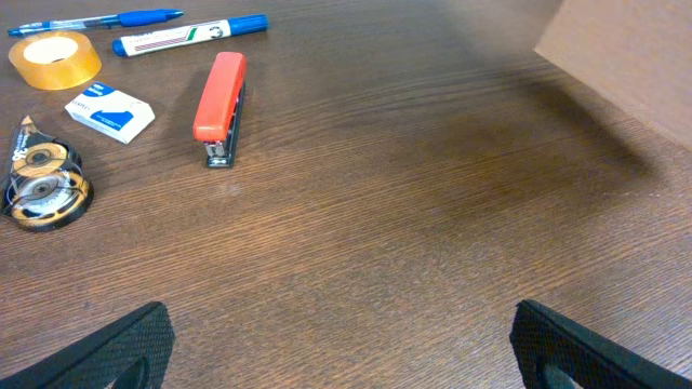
If the tape dispenser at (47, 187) were nudged away from the picture's centre line, which way would it travel, left or right?
left
Which direction, right or left in the image, do you nudge the red stapler to move it farther from the tape dispenser?
right
Panning which way, right or left, would be a mistake if you want the red stapler centred in the shot?
right
Were the photo printed and hung upside down on a wall, which of the tape dispenser or the red stapler would be seen nearer the ceiling?
the tape dispenser
